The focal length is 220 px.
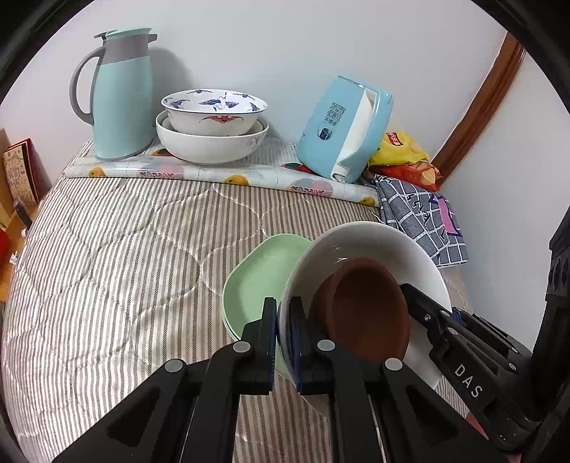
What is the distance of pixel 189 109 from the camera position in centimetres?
32.9

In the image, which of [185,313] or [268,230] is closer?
[185,313]

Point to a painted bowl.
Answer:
(214, 110)

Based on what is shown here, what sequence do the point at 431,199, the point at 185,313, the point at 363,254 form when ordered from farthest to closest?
the point at 431,199, the point at 185,313, the point at 363,254

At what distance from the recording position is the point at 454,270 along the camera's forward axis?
413mm

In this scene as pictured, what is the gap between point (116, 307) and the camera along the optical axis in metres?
0.184

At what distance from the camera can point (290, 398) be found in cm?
19.1

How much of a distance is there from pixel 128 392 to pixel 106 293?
4.50 inches

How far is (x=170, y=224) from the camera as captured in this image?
0.863 ft

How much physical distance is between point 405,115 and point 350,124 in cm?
28.9

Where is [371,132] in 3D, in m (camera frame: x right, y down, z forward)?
(0.134, -0.170, 0.273)

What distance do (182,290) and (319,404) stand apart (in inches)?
7.56

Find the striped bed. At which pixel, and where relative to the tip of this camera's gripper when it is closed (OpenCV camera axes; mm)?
(124, 267), offset (-187, -11, 81)

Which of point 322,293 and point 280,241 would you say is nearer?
point 322,293

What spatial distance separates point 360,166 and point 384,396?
1.363 feet

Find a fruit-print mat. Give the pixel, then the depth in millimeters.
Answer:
[221, 174], 312 millimeters

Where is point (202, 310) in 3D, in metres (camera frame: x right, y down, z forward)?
(-0.085, 0.068, 0.218)

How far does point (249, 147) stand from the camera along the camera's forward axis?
306 millimetres

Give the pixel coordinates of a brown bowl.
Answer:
[364,306]

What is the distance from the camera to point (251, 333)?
89 millimetres

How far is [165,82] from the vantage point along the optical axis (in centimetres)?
30.3
